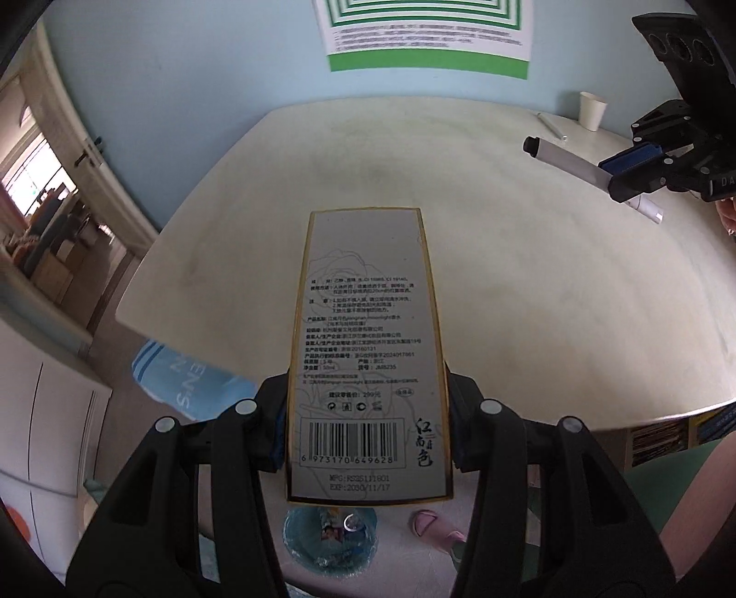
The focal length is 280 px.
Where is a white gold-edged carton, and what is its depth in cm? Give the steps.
Pixel: (366, 331)
Opposite edges: (291, 359), (442, 355)
Size in pixels = √((442 − 291)² + (359 − 355)²) = 151 px
Physical size ≈ 4.8 cm
Distance = focal length × physical size ÷ size in pixels = 280 × 4.8 ÷ 151 = 8.9 cm
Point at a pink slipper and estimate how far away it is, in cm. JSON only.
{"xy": [430, 525], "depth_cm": 70.6}
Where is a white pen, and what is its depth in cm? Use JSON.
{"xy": [551, 125], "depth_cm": 42.2}
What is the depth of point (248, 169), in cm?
45.5
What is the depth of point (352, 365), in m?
0.09
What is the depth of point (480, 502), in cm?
4.7
